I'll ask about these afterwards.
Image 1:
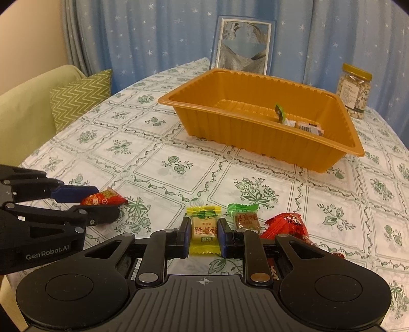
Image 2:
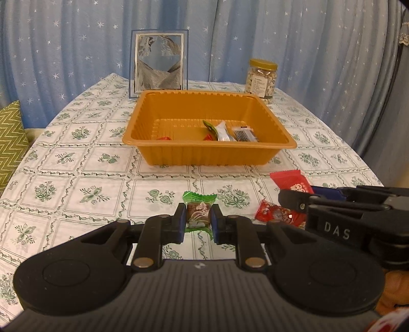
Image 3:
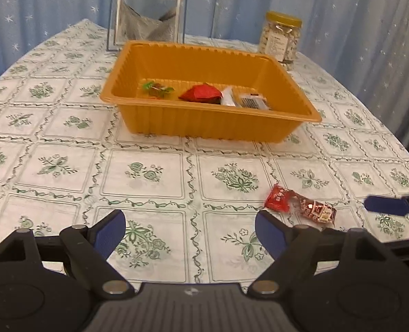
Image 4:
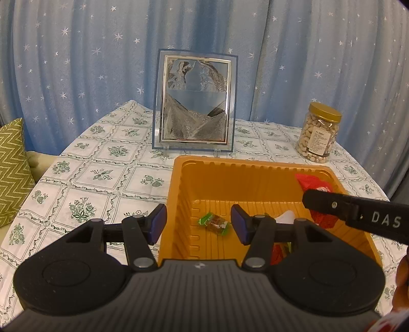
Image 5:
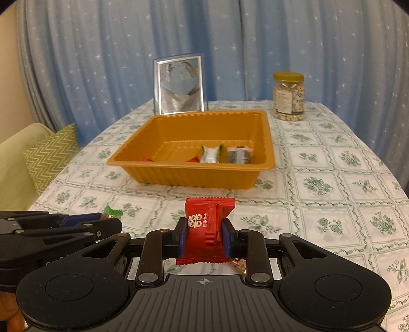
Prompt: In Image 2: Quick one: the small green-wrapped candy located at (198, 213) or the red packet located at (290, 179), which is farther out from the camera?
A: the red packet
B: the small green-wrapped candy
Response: A

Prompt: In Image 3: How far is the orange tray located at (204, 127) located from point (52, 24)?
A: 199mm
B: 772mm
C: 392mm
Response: B

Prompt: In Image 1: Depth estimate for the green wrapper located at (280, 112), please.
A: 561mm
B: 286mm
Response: B

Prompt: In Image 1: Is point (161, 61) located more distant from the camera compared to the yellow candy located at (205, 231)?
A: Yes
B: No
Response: A

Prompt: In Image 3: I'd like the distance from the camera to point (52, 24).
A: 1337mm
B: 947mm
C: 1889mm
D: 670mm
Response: D

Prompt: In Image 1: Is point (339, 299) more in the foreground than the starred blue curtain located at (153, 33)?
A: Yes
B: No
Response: A

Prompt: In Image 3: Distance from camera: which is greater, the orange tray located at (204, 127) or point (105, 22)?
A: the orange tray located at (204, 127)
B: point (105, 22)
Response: B

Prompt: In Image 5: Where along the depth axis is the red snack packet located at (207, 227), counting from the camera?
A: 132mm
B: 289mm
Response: A

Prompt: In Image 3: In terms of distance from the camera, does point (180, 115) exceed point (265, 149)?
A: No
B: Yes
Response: A

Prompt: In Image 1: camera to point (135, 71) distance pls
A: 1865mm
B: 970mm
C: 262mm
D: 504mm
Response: B

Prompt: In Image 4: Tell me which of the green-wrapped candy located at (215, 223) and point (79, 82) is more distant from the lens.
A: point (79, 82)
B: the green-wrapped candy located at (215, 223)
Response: A

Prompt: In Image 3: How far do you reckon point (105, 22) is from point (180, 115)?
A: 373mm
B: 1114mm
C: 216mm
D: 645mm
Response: D

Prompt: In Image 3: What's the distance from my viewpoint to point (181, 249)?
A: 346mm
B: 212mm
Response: B

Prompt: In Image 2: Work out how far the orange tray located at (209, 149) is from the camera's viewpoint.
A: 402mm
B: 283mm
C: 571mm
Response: B

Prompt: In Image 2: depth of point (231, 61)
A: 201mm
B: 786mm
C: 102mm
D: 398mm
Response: B

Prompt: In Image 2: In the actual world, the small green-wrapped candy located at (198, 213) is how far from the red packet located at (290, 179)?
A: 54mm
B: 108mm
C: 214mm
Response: B

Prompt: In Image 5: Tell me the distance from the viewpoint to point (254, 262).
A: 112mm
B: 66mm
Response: B

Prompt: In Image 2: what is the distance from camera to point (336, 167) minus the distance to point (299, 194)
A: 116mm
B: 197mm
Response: B

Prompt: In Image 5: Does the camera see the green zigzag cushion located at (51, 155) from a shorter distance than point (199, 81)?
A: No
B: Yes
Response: A

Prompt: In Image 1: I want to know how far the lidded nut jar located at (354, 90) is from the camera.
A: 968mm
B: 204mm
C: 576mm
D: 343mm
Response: D

